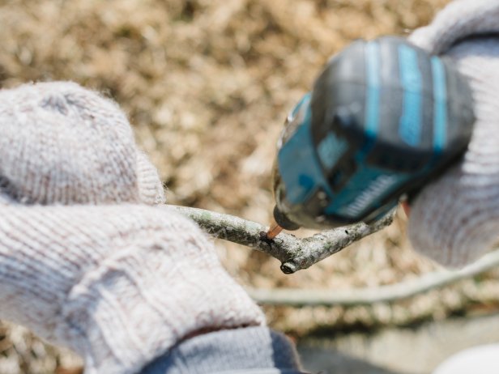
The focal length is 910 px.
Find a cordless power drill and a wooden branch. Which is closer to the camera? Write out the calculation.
Cordless power drill: pixel (369, 135), depth ≈ 47.3 cm
Wooden branch: pixel (283, 241), depth ≈ 66.5 cm
Compare the depths: 47.3 < 66.5
Closer to the camera: cordless power drill
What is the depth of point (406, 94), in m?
0.477
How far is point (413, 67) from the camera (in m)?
0.484
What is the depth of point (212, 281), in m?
0.529
